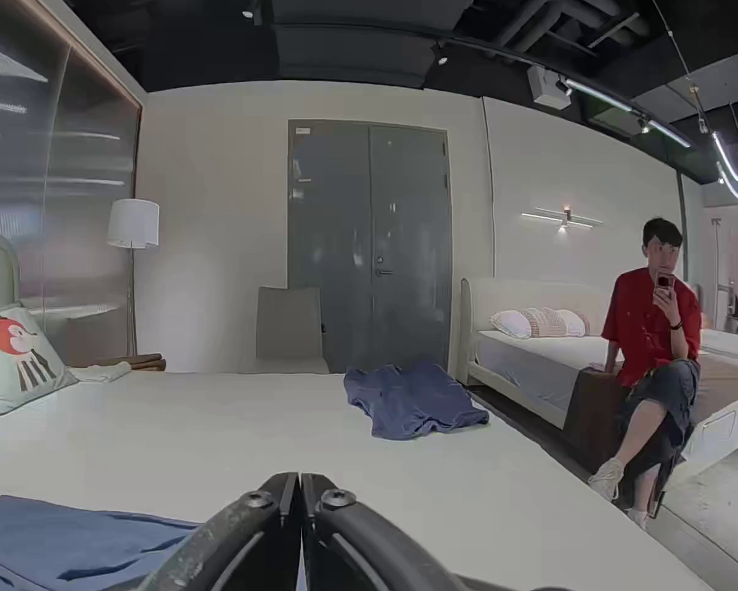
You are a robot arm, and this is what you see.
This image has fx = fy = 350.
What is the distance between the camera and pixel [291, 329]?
Around 6.4 ft.

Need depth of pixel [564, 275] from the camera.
Around 11.1 ft.

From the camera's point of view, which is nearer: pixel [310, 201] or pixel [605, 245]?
Pixel [310, 201].

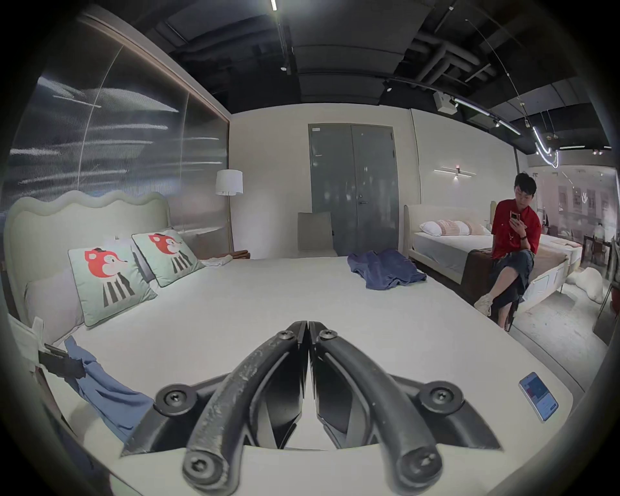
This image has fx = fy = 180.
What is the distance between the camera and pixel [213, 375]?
Around 1.0 ft.

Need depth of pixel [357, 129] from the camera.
Around 8.5 ft.

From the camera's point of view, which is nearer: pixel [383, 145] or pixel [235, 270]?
Pixel [235, 270].

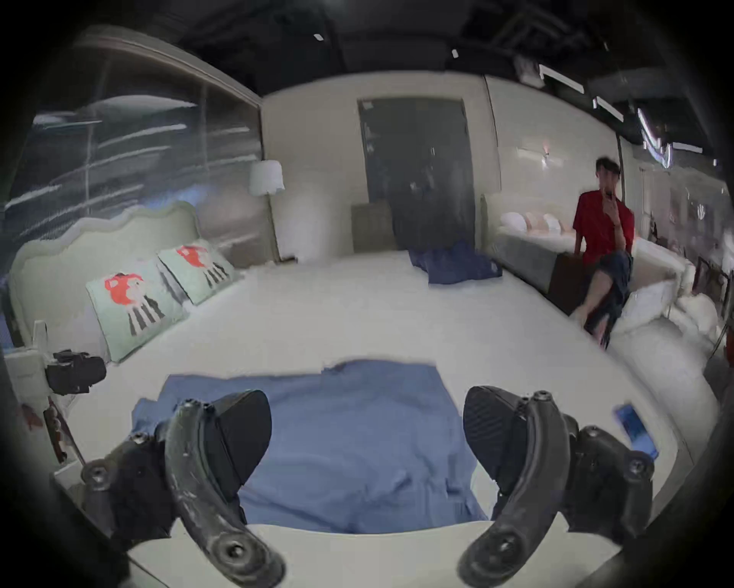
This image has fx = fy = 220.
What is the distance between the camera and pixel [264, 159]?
Around 8.0 ft.

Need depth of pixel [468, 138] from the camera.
Around 7.4 ft.

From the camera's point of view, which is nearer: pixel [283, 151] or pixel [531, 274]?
Pixel [531, 274].

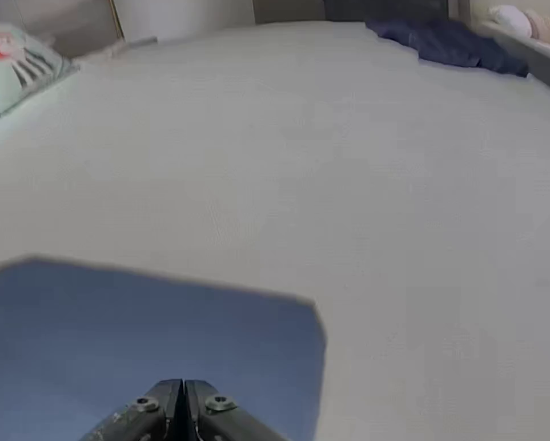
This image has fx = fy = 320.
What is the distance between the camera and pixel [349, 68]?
Around 1.8 ft.

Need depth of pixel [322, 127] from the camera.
Around 1.2 ft.

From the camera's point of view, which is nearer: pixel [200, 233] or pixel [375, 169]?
Pixel [200, 233].

